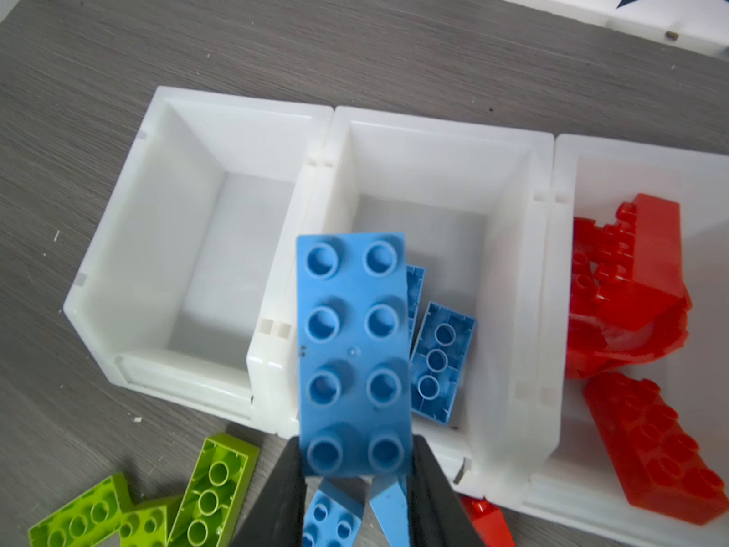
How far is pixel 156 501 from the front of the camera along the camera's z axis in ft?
0.660

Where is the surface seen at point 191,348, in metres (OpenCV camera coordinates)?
(-0.132, 0.054, 0.230)

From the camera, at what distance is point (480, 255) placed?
0.746ft

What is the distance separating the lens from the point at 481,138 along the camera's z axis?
0.552 ft

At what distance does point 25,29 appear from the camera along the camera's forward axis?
0.344 meters

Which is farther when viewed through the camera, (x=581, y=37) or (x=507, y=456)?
(x=581, y=37)

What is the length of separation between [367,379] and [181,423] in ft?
0.677

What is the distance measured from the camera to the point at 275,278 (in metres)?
0.157

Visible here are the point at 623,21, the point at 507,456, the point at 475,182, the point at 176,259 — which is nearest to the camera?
the point at 507,456

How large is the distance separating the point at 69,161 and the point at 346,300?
14.40 inches

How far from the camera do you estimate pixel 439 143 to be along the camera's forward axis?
177mm

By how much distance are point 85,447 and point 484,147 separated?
0.336 meters

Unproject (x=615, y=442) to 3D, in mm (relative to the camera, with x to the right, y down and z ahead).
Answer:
(133, 84, 165)

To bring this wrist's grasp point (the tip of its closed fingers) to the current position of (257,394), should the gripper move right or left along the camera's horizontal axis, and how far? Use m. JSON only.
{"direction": "left", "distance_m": 0.054}

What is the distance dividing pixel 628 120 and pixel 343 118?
0.238 metres

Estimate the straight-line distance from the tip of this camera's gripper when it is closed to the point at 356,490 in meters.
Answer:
0.133

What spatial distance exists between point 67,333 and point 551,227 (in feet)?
1.166

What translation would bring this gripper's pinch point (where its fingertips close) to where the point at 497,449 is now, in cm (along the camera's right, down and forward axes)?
(6.4, 2.4, 4.7)

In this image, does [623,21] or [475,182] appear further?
[623,21]

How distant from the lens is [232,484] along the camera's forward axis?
192mm

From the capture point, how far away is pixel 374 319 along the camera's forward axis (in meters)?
0.086

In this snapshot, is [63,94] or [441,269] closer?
[441,269]

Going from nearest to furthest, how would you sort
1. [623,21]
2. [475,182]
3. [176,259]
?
[475,182], [176,259], [623,21]

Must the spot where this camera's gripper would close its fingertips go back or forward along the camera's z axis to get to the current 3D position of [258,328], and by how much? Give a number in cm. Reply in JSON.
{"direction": "forward", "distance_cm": 5.8}

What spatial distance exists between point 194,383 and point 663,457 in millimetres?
246

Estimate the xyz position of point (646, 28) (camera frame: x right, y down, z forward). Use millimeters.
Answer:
(260, -210, 290)

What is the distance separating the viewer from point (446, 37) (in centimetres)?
28.8
